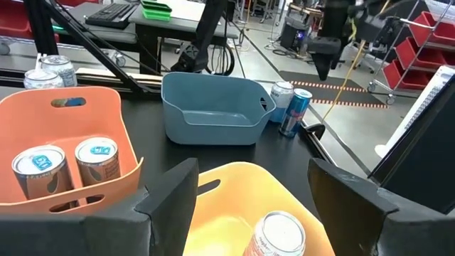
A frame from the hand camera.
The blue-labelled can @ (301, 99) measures 5 centimeters across.
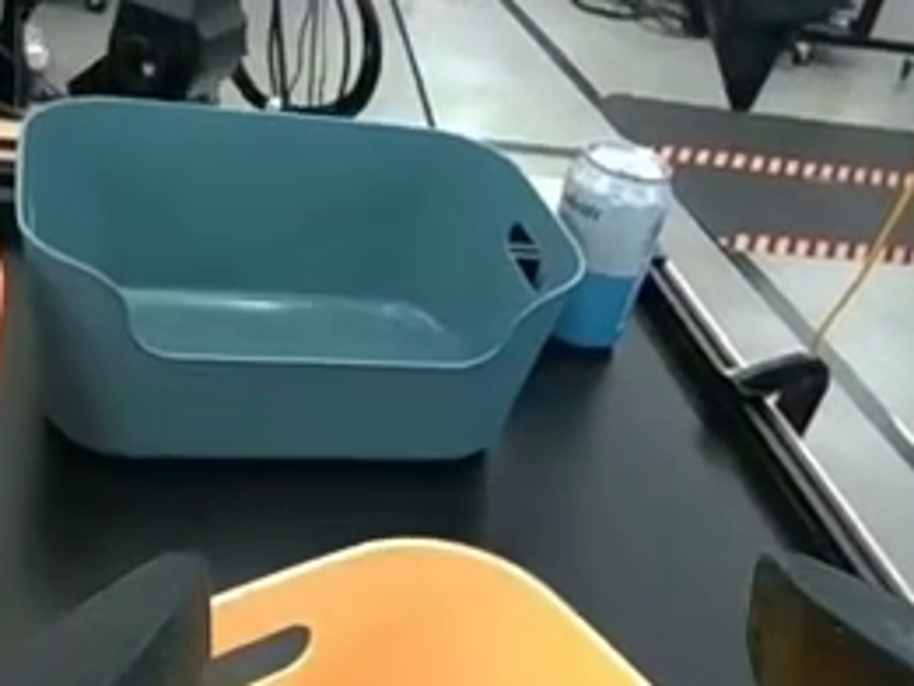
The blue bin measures 28 centimeters across.
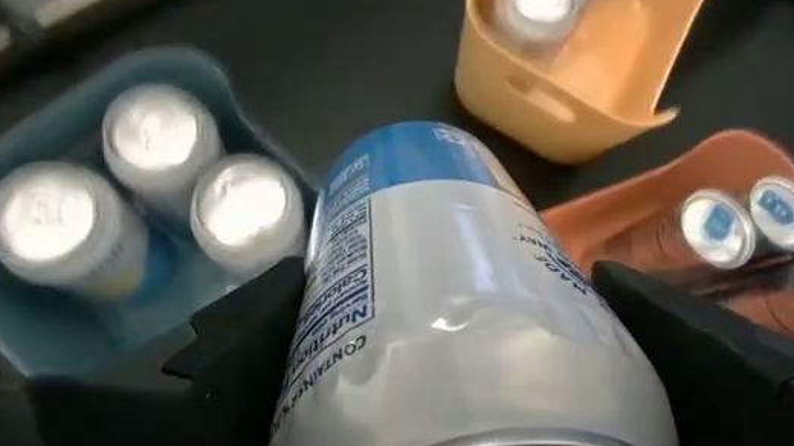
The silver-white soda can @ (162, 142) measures 6 centimeters across.
